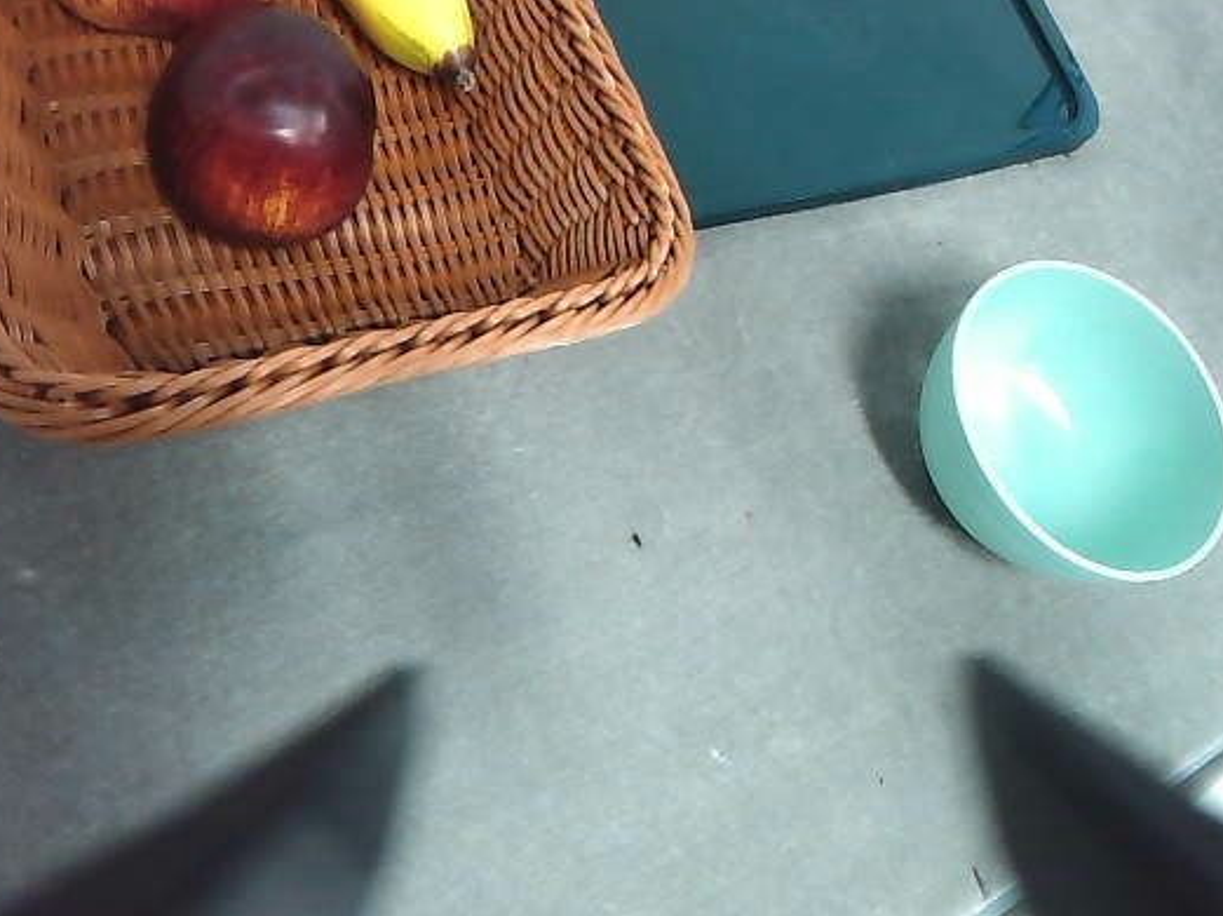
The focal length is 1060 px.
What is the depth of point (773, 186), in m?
0.427
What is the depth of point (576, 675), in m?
0.327
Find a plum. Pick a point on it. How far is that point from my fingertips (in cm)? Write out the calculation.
Where the fingertips would meet: pixel (705, 687), depth ≈ 12.3 cm
Plum: pixel (264, 128), depth ≈ 28.1 cm
Ahead = object depth - fingertip depth = 28.1 - 12.3 = 15.8 cm
Right of the fingertips ≈ -11.4 cm
Down from the fingertips ≈ -10.9 cm
Straight-line distance = √(ahead² + right² + down²) = √(15.8² + (-11.4)² + (-10.9)²) = 22.3 cm
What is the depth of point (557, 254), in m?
0.354
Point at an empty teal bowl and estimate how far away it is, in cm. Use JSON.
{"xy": [1078, 419], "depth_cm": 43.8}
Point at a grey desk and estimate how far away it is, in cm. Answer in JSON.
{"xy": [634, 644], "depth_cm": 33.8}
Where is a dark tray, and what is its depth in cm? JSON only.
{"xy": [820, 57], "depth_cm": 46.4}
